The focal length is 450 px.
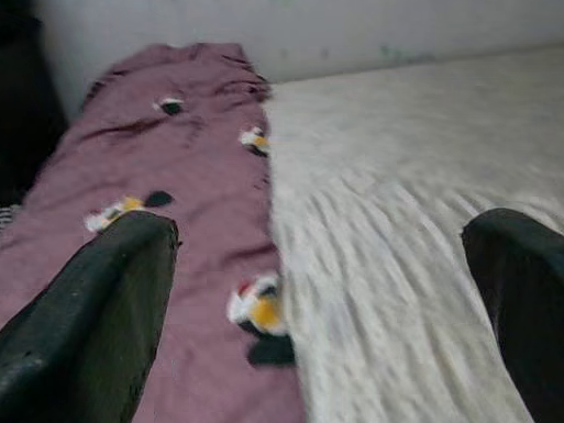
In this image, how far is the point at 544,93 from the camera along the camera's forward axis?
3.264 feet

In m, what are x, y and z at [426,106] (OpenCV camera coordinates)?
(0.334, -0.245, 1.021)

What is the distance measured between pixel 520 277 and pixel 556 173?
2.431ft

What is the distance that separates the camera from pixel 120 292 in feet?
0.23

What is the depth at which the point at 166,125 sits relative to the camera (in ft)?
3.25

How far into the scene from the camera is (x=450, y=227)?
612 millimetres

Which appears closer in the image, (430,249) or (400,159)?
(430,249)

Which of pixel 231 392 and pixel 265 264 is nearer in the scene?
pixel 231 392

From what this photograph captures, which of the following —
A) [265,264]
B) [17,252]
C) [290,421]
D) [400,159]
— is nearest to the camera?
[290,421]

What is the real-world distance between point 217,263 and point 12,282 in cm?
28.5

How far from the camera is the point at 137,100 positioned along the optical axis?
1.07 m

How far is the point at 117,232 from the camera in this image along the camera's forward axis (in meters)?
0.08

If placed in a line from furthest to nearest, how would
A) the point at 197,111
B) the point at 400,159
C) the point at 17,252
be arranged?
1. the point at 197,111
2. the point at 400,159
3. the point at 17,252

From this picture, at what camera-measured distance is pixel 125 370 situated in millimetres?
76

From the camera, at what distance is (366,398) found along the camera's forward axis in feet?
1.35

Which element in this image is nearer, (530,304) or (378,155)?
(530,304)

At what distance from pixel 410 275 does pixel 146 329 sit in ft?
1.62

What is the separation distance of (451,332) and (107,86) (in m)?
1.04

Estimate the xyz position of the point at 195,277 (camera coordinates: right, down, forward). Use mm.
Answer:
(-105, 80, 550)

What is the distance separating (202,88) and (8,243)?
583 mm

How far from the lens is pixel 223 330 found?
47.2 centimetres

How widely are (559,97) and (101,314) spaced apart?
114.4 centimetres

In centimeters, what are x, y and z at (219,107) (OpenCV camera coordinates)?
(-14.7, -24.6, 105.0)
